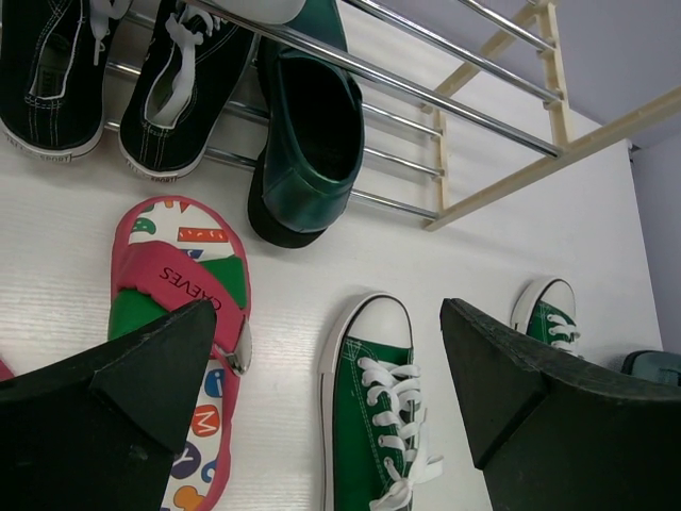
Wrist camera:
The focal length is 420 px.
For this frame, decide whether the end effector is aligned with the loafer at (313,194) to within 4 centimeters. Reply YES or NO.
NO.
Where does the flip-flop at (178,254) sit, left or right, with respect to the gripper?
Left.
How far left or right of the fingertips is the green canvas sneaker at (545,313)? A rough figure will do.
26 centimeters right.
Give me the depth of the green canvas sneaker at (545,313). A rough figure will do.
51 centimeters.
